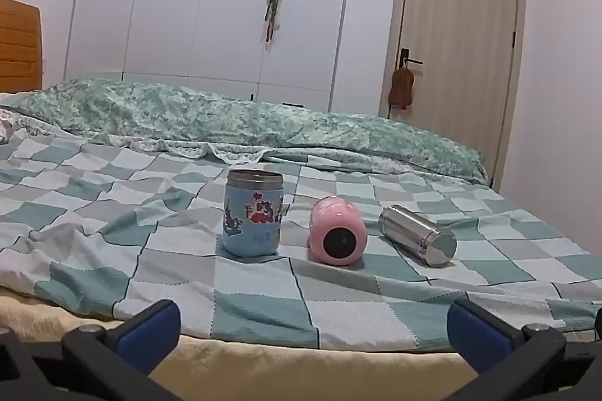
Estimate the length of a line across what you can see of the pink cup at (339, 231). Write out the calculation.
Actual size ≈ 7.8 cm
Edges: (309, 231), (366, 231)
Size in the image = 366 - 309 = 57 px
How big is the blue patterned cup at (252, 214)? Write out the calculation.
Actual size ≈ 11.6 cm
Edges: (250, 256), (255, 170)
Size in the image = √((255 - 250)² + (256 - 170)²) = 86 px
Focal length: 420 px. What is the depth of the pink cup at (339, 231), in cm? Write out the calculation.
Depth = focal length · actual size / size in the image = 420 · 7.8 / 57 = 57.5 cm
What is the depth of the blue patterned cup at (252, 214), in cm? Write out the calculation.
Depth = focal length · actual size / size in the image = 420 · 11.6 / 86 = 56.7 cm
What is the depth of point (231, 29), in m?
2.283
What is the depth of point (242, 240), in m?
0.556
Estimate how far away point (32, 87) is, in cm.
177.0
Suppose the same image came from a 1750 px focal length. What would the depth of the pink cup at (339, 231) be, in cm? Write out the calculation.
Depth = focal length · actual size / size in the image = 1750 · 7.8 / 57 = 239.5 cm
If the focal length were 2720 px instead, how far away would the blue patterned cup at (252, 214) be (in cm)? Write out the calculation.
Depth = focal length · actual size / size in the image = 2720 · 11.6 / 86 = 366.9 cm
